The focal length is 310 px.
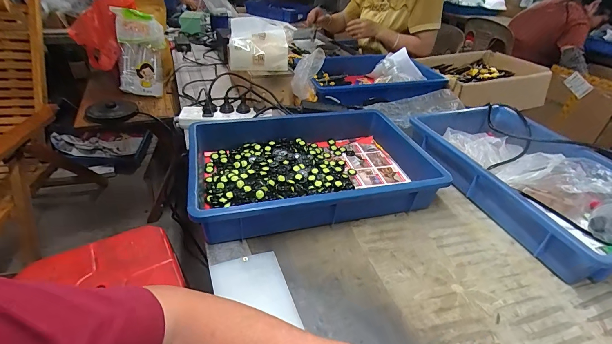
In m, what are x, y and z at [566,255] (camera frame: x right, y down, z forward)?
(0.369, 0.119, 0.434)

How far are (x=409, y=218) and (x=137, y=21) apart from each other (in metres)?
0.970

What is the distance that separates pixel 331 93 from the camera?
0.851 metres

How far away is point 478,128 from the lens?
30.51 inches

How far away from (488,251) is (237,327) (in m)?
0.417

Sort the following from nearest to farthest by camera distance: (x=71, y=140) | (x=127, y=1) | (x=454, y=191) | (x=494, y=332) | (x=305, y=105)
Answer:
(x=494, y=332) < (x=454, y=191) < (x=305, y=105) < (x=127, y=1) < (x=71, y=140)

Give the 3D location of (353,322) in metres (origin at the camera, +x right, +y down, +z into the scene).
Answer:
(0.060, 0.190, 0.387)

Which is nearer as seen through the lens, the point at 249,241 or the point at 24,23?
the point at 249,241

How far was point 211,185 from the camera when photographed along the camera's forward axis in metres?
0.553

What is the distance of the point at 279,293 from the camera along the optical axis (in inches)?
16.01

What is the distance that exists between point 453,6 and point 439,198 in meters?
2.223

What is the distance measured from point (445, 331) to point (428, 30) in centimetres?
112.6

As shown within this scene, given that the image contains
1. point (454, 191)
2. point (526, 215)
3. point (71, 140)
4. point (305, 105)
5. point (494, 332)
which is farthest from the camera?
point (71, 140)

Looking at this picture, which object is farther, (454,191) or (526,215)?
(454,191)

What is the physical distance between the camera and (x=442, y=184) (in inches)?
20.44

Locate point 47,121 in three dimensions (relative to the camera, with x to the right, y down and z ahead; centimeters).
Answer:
(-85.8, -16.7, 101.5)

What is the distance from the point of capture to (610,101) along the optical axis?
1.350 metres

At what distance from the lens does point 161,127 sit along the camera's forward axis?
3.275 feet

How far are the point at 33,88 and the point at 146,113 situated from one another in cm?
43.5

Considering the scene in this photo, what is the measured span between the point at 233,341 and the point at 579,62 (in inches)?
73.86

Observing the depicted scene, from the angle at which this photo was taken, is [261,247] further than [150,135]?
No

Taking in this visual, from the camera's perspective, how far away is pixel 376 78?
103.6cm

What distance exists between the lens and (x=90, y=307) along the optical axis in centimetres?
21.7
